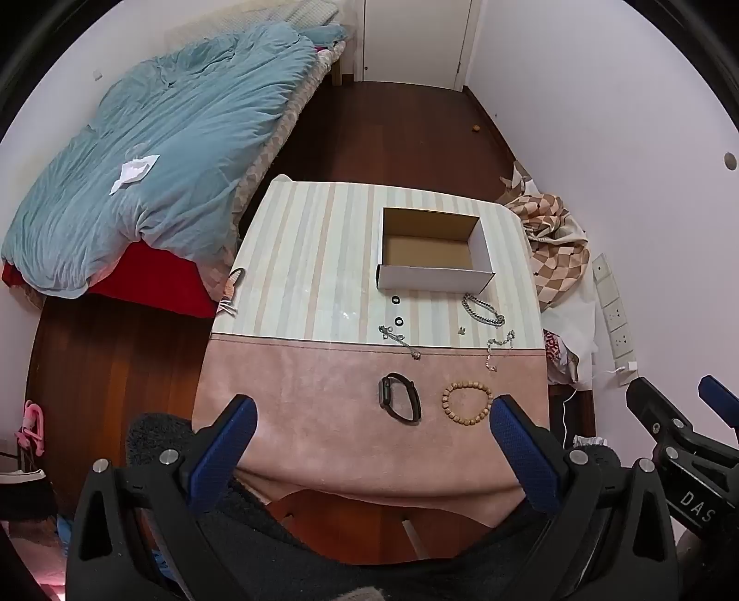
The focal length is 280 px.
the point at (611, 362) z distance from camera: 662 millimetres
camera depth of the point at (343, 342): 424 millimetres
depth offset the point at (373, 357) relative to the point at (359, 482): 75 millimetres
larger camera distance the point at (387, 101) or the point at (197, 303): the point at (387, 101)
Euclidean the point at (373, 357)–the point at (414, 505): 248 millimetres
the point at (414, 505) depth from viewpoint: 365 millimetres
